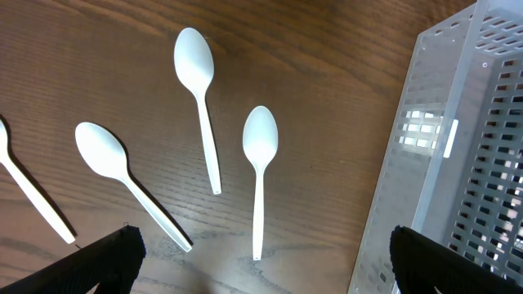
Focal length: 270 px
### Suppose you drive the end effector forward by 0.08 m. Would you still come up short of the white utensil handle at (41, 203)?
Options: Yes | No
Yes

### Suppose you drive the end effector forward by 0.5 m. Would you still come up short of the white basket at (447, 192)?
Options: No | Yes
No

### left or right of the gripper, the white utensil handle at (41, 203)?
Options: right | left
left

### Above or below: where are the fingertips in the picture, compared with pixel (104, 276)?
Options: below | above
above

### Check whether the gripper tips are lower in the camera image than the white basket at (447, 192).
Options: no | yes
yes

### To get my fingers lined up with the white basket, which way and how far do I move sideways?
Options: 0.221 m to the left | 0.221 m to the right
0.221 m to the right

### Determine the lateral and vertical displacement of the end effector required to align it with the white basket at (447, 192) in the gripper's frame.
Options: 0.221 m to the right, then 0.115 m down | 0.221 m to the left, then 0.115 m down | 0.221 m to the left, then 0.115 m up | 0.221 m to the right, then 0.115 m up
0.221 m to the right, then 0.115 m down

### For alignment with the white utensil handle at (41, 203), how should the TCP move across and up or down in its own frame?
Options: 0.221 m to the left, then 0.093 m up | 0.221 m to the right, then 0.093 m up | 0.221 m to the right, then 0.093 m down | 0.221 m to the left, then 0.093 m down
0.221 m to the left, then 0.093 m down

